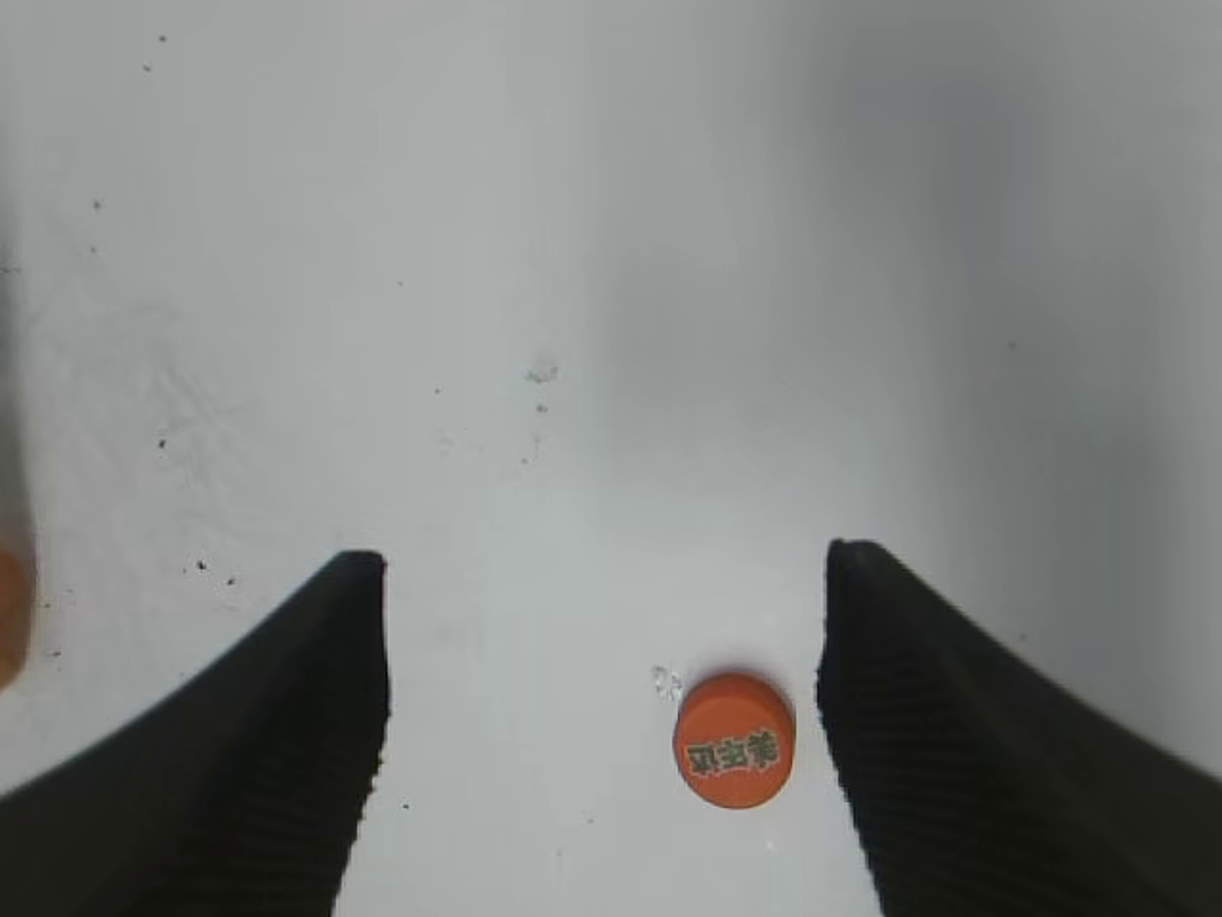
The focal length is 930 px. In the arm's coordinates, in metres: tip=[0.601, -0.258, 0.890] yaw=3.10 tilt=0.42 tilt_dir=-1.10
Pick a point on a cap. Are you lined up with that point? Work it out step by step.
Cap: at (736, 730)
Going straight down, the gripper lands at: (695, 495)
Gap right in the picture ≈ 0.010 m
Gap up in the picture ≈ -0.055 m
Picture right, in the arm's axes = (cos(yaw), sin(yaw)) = (cos(3.10), sin(3.10)) = (-0.999, 0.042)
Picture up, in the arm's axes = (-sin(yaw), cos(yaw)) = (-0.042, -0.999)
Move = gap right * picture right + gap up * picture up = 0.010 * (-0.999, 0.042) + (-0.055) * (-0.042, -0.999) = (-0.008, 0.055) m
Goal = tip + move = (0.601, -0.258) + (-0.008, 0.055) = (0.593, -0.203) m
Distance to move = sqrt((-0.008)^2 + 0.055^2) = 0.056 m
Lined up (within 0.02 m)? 0.056 >= 0.02, so no
